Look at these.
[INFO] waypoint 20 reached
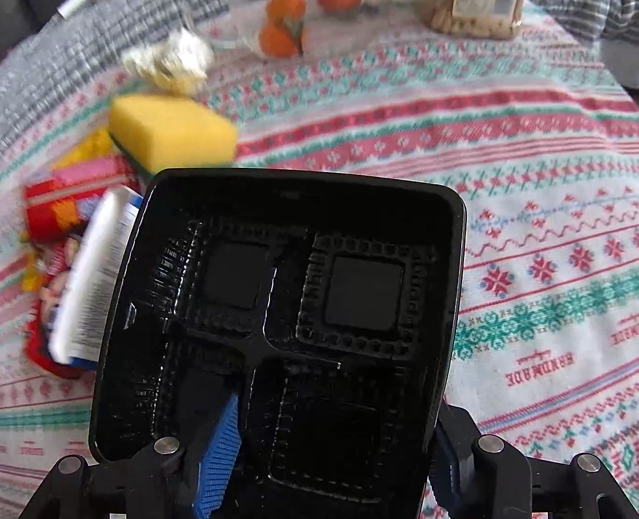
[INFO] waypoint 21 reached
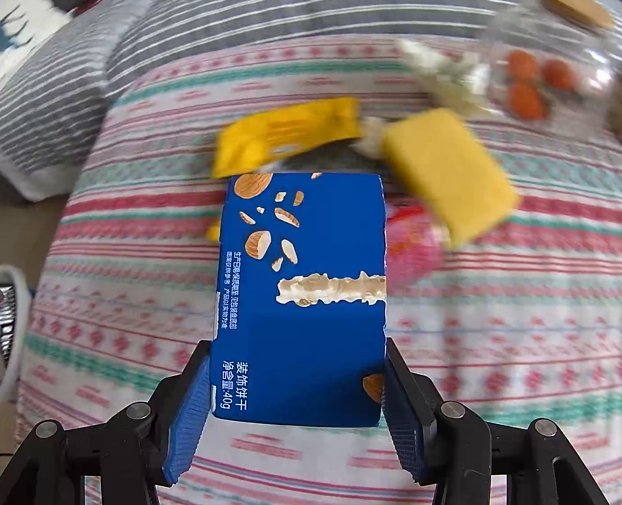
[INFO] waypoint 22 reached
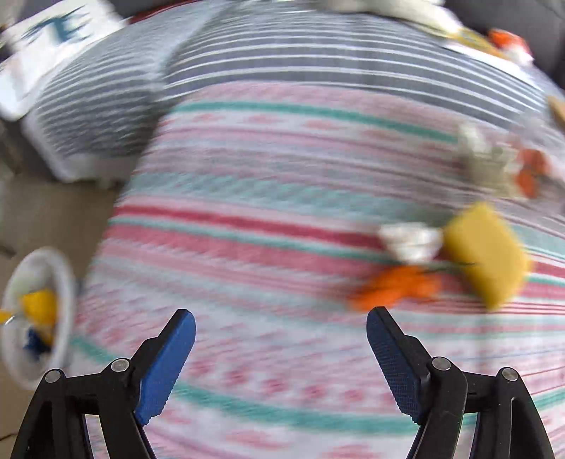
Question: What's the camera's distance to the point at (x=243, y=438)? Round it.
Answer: roughly 0.13 metres

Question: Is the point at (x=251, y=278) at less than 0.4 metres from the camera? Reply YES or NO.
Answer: YES

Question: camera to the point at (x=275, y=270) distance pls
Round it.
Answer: roughly 0.20 metres

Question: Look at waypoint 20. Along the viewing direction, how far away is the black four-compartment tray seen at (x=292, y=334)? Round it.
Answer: roughly 0.12 metres

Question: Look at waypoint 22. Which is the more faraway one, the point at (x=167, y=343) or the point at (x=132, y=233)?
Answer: the point at (x=132, y=233)

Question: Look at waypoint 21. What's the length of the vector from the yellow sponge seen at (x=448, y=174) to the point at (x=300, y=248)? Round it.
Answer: roughly 0.11 metres

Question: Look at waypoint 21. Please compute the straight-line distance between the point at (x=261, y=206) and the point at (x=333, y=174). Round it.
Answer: roughly 0.03 metres

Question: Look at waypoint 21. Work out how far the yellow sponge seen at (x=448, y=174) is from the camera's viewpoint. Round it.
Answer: roughly 0.17 metres

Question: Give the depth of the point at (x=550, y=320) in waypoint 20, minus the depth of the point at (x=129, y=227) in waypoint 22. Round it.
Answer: -0.11 metres

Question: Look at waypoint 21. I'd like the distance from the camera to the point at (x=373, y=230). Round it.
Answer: roughly 0.11 metres

